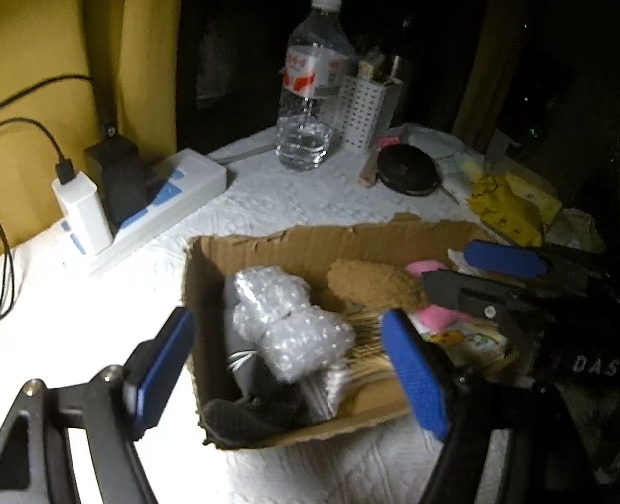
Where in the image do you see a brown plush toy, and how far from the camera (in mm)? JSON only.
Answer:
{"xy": [375, 286], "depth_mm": 189}

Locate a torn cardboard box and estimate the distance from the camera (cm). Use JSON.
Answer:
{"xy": [303, 239], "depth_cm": 21.1}

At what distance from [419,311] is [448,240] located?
0.280ft

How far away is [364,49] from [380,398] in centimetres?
46.3

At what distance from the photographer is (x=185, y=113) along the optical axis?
336mm

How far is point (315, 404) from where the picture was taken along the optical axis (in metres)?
0.166

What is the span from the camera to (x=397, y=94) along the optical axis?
0.412m

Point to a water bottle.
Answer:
(313, 84)

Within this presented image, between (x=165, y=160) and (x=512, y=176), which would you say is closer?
(x=165, y=160)

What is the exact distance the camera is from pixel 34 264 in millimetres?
195

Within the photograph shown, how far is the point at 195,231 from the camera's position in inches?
10.78

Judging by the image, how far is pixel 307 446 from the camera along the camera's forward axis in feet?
0.559

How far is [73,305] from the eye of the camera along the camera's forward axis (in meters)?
0.189

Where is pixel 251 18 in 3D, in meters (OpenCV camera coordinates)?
(-0.083, -0.361, 0.359)

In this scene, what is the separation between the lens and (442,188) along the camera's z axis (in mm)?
419

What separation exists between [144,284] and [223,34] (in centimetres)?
40.4

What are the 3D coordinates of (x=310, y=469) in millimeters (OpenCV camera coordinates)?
(4, 142, 160)

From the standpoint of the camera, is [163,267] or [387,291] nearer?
[387,291]

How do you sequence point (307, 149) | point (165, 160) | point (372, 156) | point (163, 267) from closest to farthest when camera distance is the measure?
point (163, 267) < point (165, 160) < point (307, 149) < point (372, 156)

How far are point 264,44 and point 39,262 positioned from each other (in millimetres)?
451
